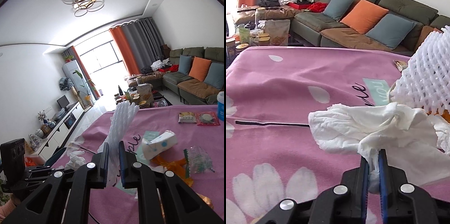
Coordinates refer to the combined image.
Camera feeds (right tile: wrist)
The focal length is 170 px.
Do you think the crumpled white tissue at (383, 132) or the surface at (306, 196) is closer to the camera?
Looks like the crumpled white tissue at (383, 132).
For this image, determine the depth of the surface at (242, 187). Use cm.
It's 14.9 centimetres away.
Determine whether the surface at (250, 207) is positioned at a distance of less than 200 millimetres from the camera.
yep
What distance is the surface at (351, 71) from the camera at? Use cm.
Close to 35.0 centimetres.
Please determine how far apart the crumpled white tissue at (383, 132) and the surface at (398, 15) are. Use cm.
About 185.1 centimetres.
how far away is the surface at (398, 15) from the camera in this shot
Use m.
Depth: 1.546 metres.
